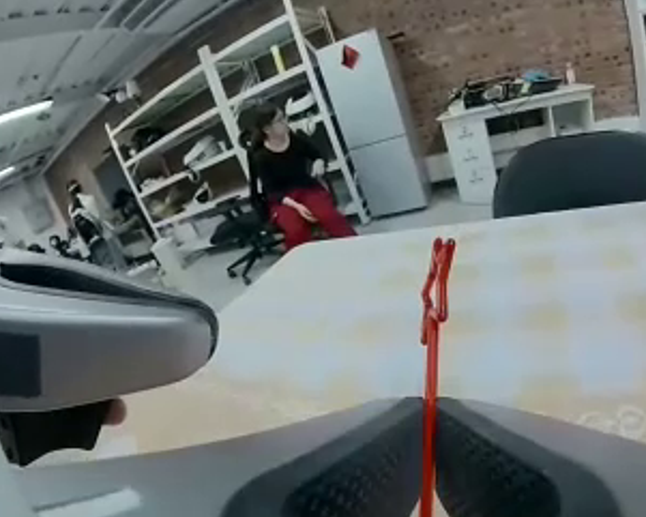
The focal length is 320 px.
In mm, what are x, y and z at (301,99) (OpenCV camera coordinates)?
(-236, -1345, 2685)

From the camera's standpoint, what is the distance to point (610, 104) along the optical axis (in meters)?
1.899

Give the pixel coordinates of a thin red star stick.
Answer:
(423, 505)

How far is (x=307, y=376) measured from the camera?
26.3 centimetres

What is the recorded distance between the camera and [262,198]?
8.544 ft

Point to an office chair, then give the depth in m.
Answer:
[589, 174], 0.506 m

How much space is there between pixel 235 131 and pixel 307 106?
0.826 meters

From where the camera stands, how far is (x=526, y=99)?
1.846 metres

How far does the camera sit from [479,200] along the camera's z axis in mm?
2400

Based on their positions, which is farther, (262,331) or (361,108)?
(361,108)

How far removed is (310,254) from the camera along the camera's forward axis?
491 millimetres

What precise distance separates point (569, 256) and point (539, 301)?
0.066m

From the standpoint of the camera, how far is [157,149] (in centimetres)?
379.5

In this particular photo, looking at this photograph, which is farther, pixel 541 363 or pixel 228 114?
pixel 228 114

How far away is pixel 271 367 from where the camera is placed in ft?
0.971

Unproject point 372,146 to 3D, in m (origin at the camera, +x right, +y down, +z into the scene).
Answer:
(0.377, -0.924, 2.595)

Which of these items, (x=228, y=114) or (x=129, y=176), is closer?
(x=228, y=114)

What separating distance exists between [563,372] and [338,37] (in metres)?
3.411

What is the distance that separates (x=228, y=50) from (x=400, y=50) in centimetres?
153.9
